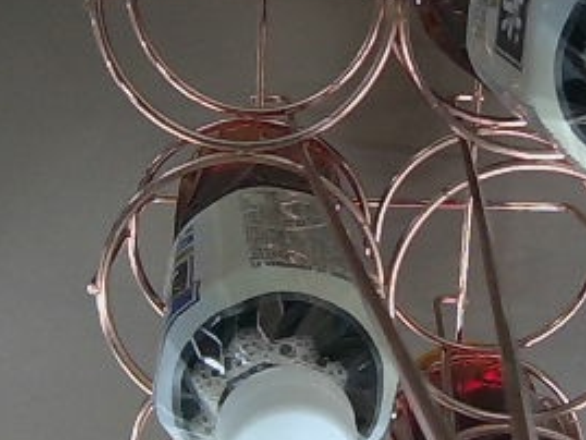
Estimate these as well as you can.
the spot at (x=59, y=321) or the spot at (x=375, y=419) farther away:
The spot at (x=59, y=321)
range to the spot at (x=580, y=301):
45.2cm
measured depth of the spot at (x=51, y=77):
49.1cm
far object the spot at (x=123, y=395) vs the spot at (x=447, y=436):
The spot at (x=123, y=395)
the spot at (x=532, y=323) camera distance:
46.3cm
